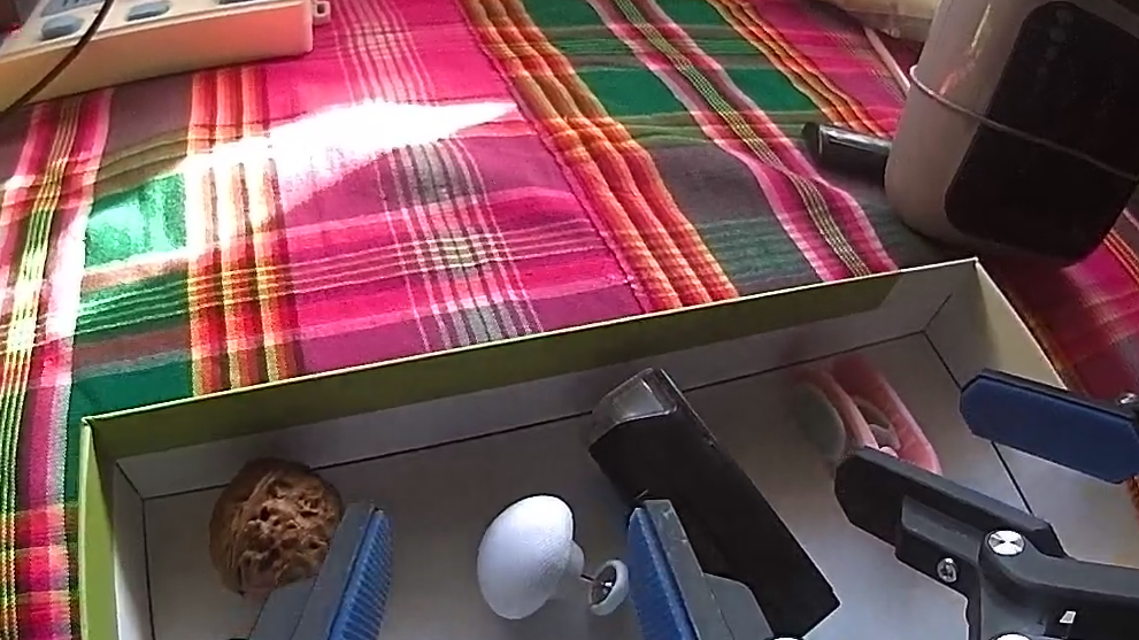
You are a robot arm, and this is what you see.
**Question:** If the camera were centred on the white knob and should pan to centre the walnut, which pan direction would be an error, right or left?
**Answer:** right

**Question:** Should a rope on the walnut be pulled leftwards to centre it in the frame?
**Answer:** no

